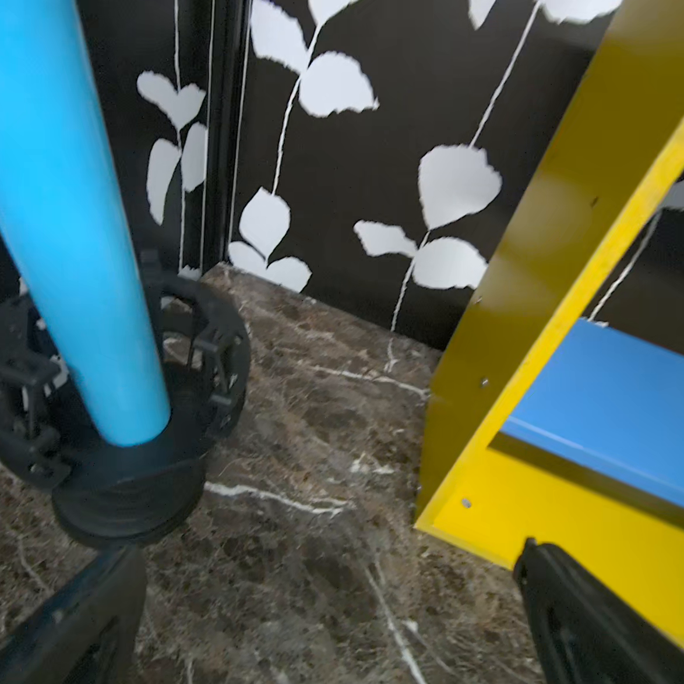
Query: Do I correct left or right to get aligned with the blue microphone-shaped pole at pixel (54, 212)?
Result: left
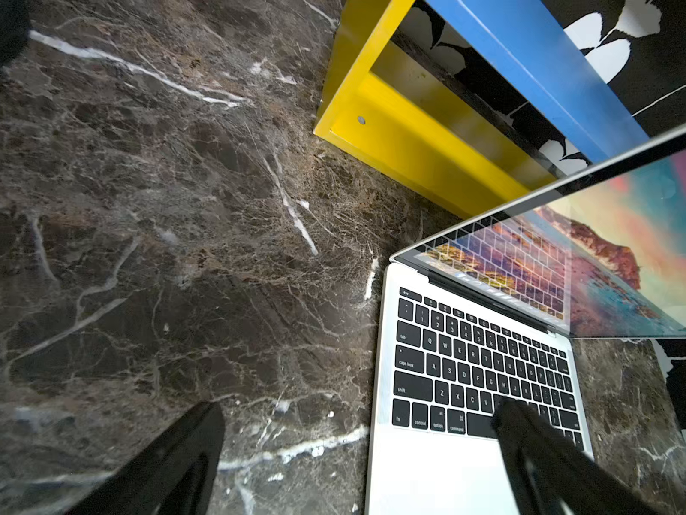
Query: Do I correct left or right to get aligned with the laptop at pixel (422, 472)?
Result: right
